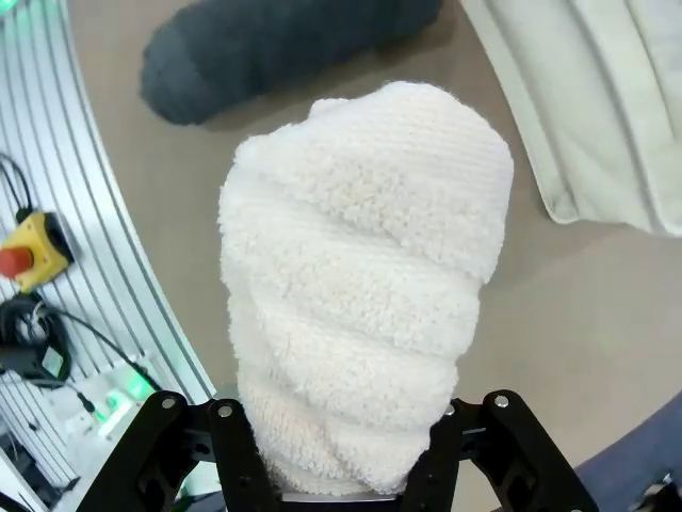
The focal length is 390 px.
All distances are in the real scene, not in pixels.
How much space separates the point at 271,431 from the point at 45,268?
44.4 centimetres

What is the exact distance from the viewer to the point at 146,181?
0.274m

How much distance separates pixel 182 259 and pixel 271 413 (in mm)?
232

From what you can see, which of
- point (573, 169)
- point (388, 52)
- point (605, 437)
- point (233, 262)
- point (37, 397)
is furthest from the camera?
point (37, 397)

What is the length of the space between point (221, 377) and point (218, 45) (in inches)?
9.99

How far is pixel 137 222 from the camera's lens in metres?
0.279

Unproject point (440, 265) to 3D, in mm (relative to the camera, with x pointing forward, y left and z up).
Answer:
(80, -21, 0)

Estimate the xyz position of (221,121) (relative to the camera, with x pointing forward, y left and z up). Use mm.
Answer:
(268, 91, 107)

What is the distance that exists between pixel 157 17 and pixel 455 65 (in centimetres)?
24.7

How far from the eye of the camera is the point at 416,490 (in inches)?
3.06

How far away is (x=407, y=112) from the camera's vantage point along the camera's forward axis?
0.073 meters

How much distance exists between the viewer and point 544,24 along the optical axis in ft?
0.597

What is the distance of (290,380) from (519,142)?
0.283 m

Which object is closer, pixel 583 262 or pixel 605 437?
pixel 583 262

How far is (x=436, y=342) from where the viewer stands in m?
0.081

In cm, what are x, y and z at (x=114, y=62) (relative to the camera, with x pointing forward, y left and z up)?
(25.1, 18.9, 16.7)

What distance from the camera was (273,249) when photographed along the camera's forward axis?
0.259 feet

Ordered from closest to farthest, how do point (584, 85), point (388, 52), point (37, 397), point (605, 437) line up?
point (584, 85) < point (388, 52) < point (605, 437) < point (37, 397)

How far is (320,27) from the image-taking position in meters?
0.200

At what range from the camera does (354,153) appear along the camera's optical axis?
0.241 ft

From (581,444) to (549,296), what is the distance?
20.8 centimetres

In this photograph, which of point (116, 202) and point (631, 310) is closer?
point (631, 310)

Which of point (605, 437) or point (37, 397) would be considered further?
point (37, 397)
